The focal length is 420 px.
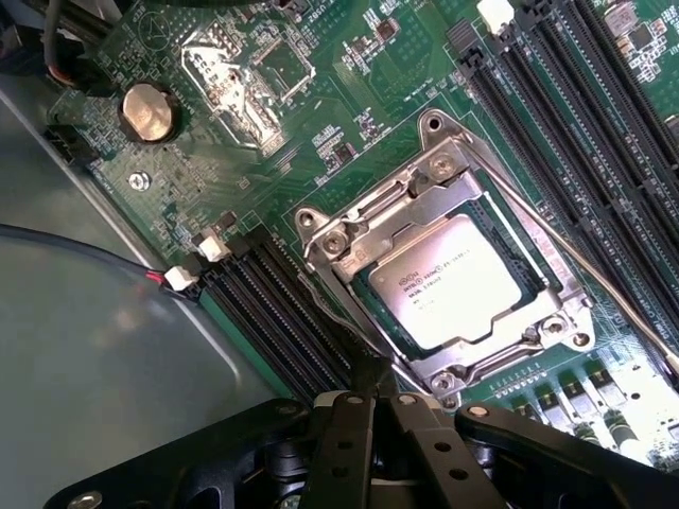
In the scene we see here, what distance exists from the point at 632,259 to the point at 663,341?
0.034m

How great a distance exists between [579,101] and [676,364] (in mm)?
98

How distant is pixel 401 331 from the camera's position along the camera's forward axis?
0.529ft

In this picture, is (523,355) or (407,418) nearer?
(407,418)

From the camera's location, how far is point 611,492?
73mm

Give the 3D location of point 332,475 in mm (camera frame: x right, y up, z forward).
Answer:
(-1, -40, 76)

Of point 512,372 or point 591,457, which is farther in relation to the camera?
point 512,372

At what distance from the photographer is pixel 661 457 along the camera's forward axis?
163 mm

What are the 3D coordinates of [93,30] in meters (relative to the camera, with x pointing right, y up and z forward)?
(-0.093, 0.087, 0.157)

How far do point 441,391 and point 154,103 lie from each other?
0.504 feet

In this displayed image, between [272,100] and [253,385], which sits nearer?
[272,100]

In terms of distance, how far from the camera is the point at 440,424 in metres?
0.099

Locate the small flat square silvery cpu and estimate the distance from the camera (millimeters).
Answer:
[458,280], 146 millimeters

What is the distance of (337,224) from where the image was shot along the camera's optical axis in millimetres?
152

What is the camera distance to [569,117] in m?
0.128

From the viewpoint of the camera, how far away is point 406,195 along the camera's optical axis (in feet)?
0.465

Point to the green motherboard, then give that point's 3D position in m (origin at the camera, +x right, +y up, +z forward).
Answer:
(350, 95), at (0.004, 0.055, 0.141)

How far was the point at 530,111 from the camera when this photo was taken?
0.129 meters
